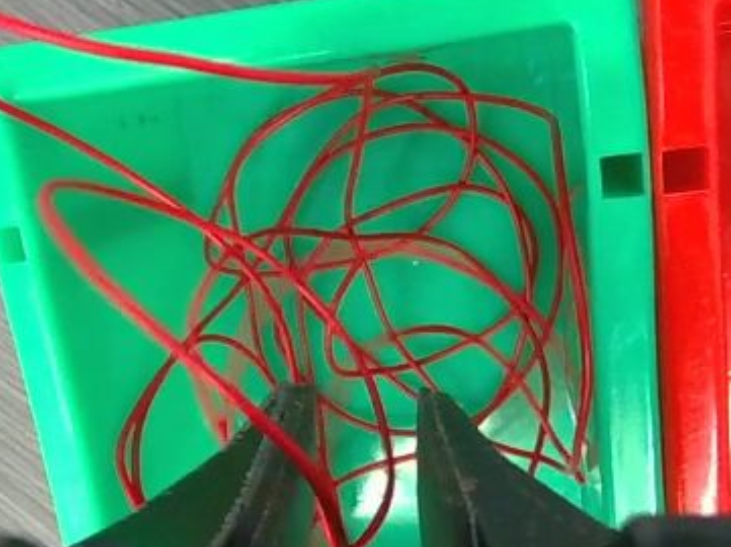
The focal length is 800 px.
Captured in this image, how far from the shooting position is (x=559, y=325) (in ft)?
0.69

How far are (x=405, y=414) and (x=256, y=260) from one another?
6.0 centimetres

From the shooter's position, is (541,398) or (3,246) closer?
(3,246)

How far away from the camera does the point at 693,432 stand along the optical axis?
13.2cm

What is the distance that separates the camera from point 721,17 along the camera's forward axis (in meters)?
0.12

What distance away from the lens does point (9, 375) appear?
248 mm

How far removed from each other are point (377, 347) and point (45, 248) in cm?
9.8

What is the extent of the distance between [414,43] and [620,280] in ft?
0.17

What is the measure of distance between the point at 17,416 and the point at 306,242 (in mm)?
113

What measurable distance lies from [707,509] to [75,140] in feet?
0.44

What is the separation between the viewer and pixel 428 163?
20.8 cm

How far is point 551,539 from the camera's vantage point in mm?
75

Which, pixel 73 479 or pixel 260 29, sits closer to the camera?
pixel 260 29

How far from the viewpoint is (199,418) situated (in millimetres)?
198

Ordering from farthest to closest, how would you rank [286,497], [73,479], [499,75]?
[499,75], [73,479], [286,497]

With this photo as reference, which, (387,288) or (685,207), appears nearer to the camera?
(685,207)

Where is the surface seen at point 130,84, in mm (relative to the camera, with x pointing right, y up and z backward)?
(-41, 33, -140)

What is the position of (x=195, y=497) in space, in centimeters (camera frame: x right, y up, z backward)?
(-1.9, -2.5, -8.9)

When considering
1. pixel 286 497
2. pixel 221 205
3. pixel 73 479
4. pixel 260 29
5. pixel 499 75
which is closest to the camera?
pixel 286 497

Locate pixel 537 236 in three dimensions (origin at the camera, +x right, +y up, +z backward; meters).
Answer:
(0.045, 0.010, -0.207)

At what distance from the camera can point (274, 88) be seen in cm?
20.9

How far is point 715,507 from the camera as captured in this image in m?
0.13

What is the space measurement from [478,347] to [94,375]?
0.336 feet
